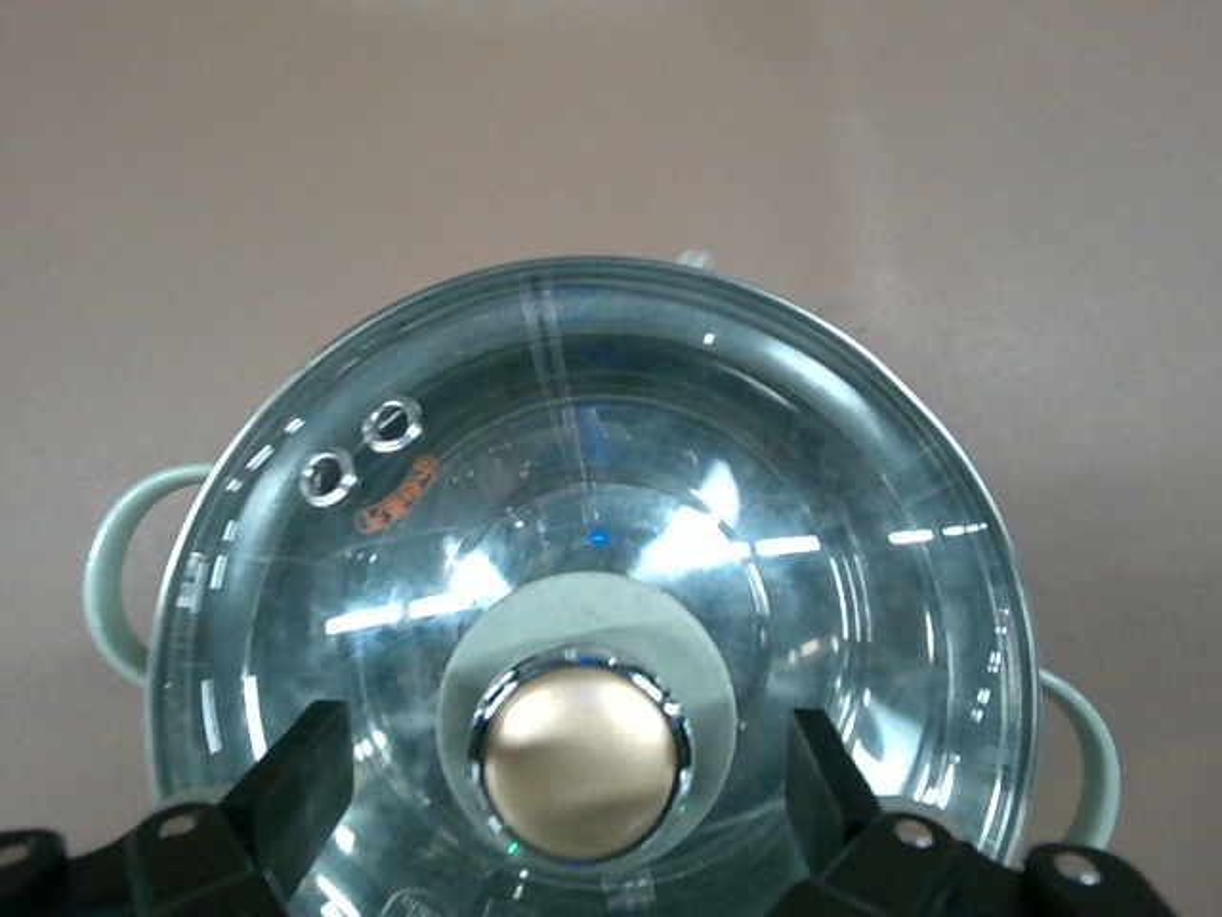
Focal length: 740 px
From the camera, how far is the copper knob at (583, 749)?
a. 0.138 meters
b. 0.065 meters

a

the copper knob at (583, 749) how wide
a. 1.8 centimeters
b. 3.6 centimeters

b

